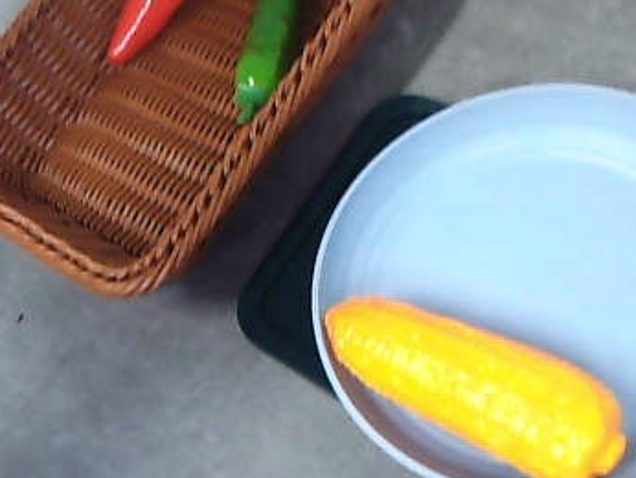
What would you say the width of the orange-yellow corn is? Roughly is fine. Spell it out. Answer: Five centimetres.
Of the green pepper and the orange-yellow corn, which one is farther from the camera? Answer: The green pepper.
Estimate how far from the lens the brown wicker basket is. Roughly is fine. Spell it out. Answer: Forty-nine centimetres.
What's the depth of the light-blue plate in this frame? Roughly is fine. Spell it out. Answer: Thirty-nine centimetres.
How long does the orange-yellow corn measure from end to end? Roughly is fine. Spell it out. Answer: Fourteen centimetres.
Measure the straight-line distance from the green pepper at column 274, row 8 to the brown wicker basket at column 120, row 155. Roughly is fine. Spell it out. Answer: Twelve centimetres.
